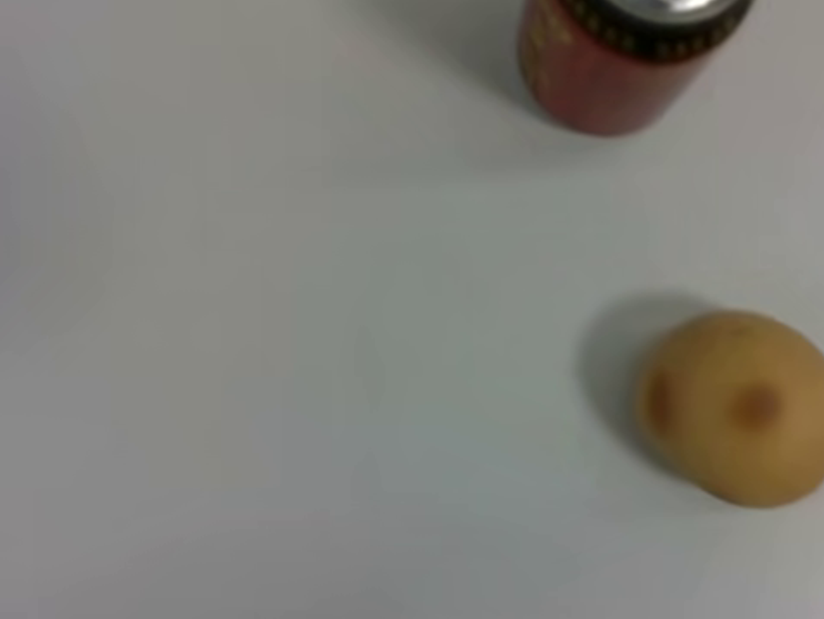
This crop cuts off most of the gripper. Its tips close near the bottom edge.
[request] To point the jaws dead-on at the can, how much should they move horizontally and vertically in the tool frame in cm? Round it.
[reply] Lining the jaws up with the can requires a translation of 2 cm to the right and 5 cm up.
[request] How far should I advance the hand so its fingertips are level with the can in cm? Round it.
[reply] Along the tool axis, the can sits beyond the tool tip by 19 cm.
